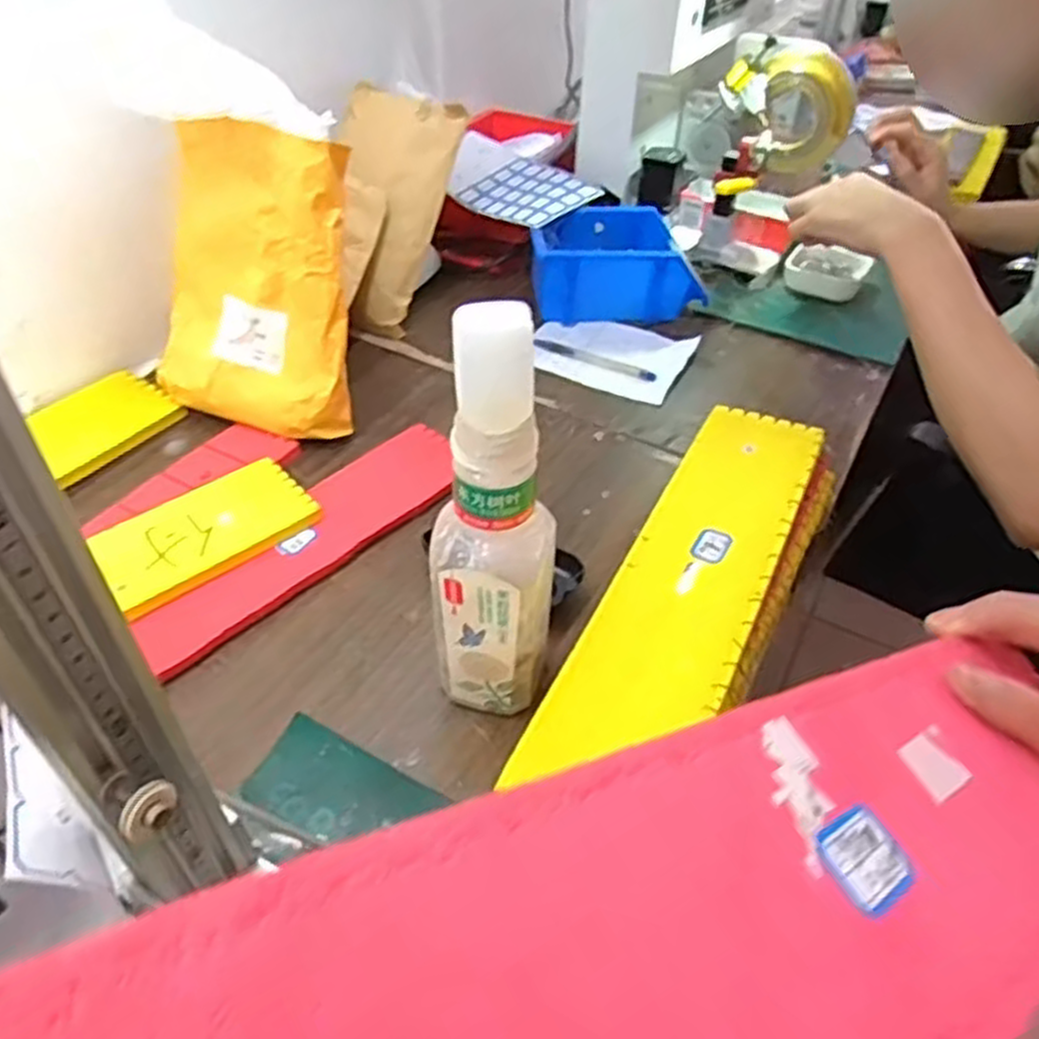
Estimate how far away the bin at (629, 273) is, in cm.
82.2
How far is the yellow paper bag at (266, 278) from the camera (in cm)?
60.7
